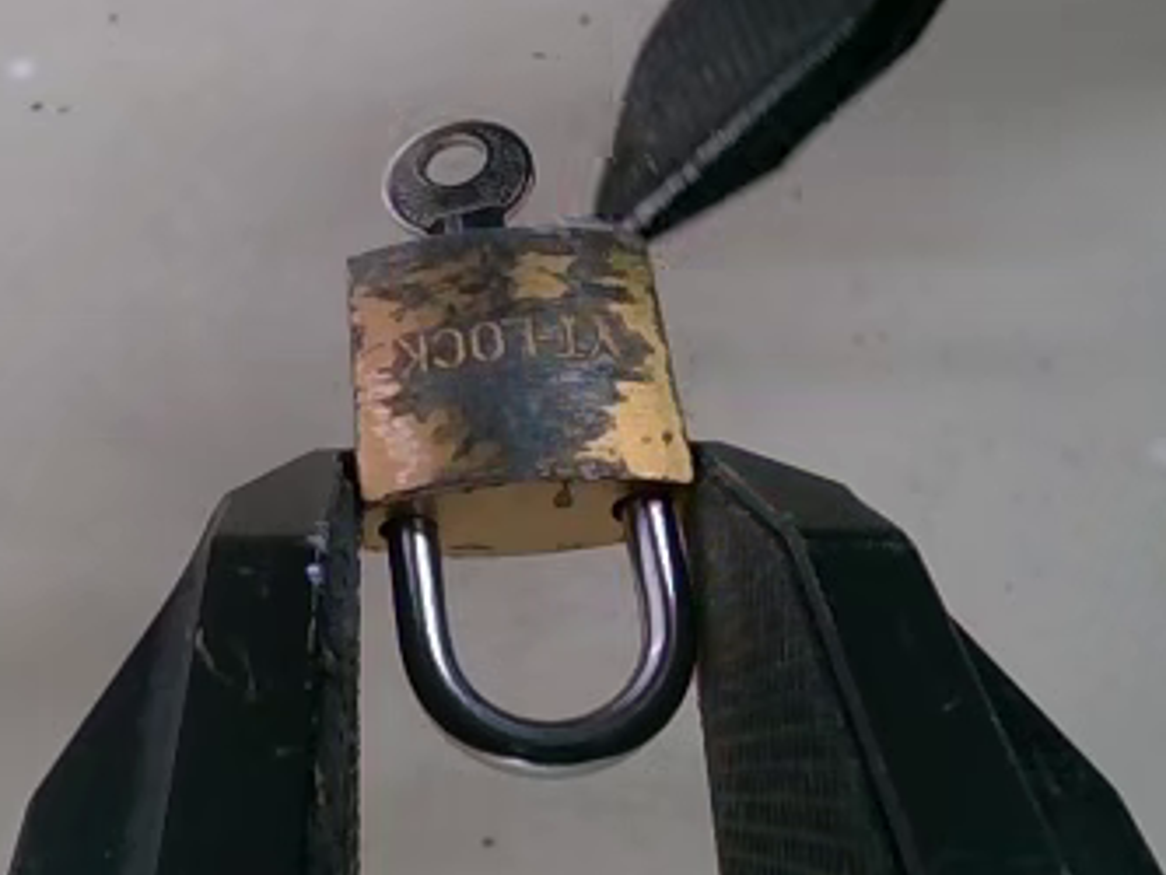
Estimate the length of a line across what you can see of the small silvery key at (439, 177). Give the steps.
Actual size ≈ 1.2 cm
Opposite edges: (384, 187), (532, 161)
Apparent size = √((532 − 384)² + (187 − 161)²) = 150 px
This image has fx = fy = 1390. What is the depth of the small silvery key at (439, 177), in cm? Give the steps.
Depth = focal length × actual size / apparent size = 1390 × 1.2 / 150 = 11.1 cm
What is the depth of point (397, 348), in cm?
9.8
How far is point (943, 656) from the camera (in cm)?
6.9
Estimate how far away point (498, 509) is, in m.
0.095
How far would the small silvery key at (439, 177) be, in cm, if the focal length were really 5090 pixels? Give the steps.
Depth = focal length × actual size / apparent size = 5090 × 1.2 / 150 = 40.7 cm
